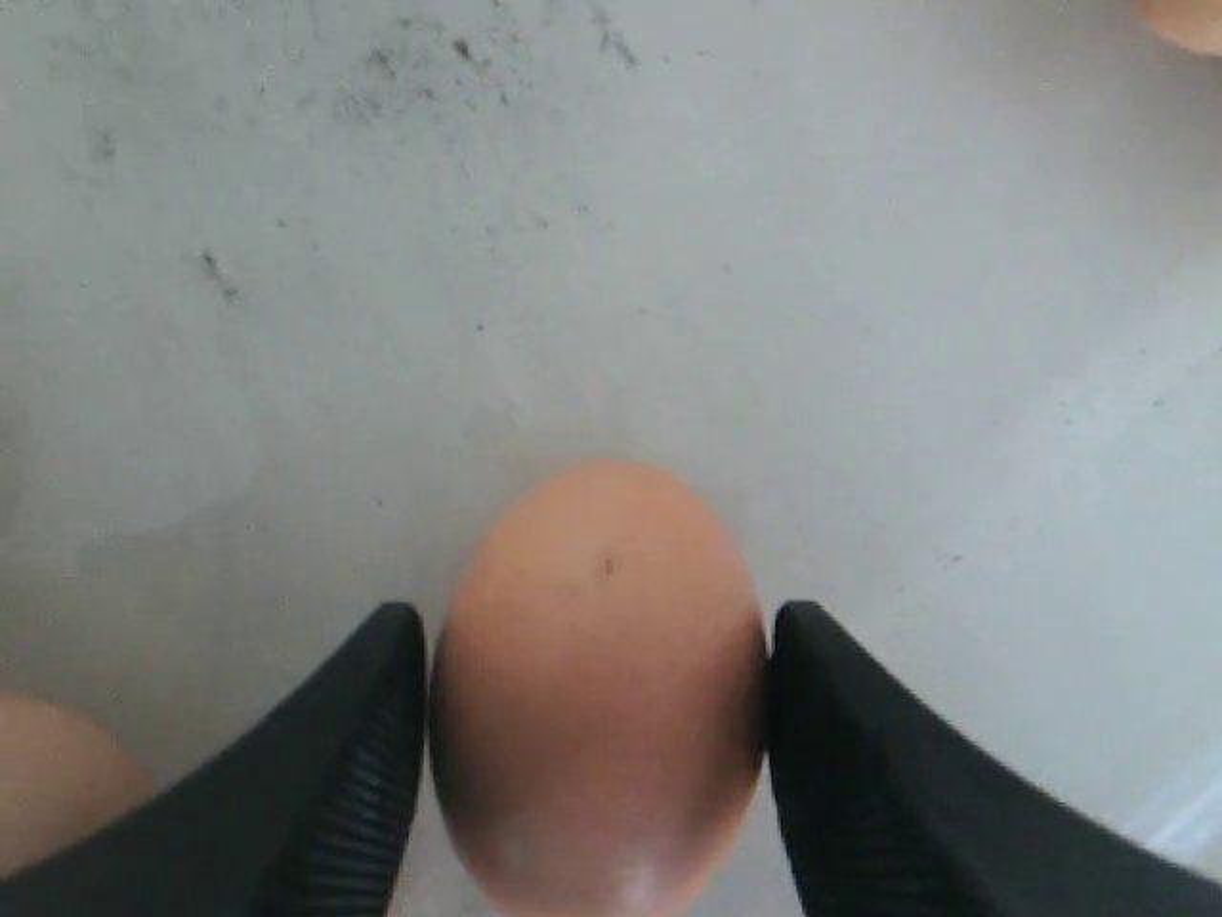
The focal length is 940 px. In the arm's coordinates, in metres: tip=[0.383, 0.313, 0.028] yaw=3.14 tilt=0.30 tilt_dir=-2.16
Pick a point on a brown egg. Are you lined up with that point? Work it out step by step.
Brown egg: at (594, 688)
Where the gripper would land: (603, 667)
Gap right in the image: about -0.004 m
Gap up in the image: about 0.003 m
Image right, in the arm's axes = (cos(yaw), sin(yaw)) = (cos(3.14), sin(3.14)) = (-1.000, 0.002)
Image up, in the arm's axes = (-sin(yaw), cos(yaw)) = (-0.002, -1.000)
Move = gap right * image right + gap up * image up = -0.004 * (-1.000, 0.002) + 0.003 * (-0.002, -1.000) = (0.004, -0.003) m
Goal = tip + move = (0.383, 0.313) + (0.004, -0.003) = (0.387, 0.310) m
Distance to move = sqrt(0.004^2 + (-0.003)^2) = 0.005 m
Lined up (within 0.02 m)? 0.005 < 0.02, so yes
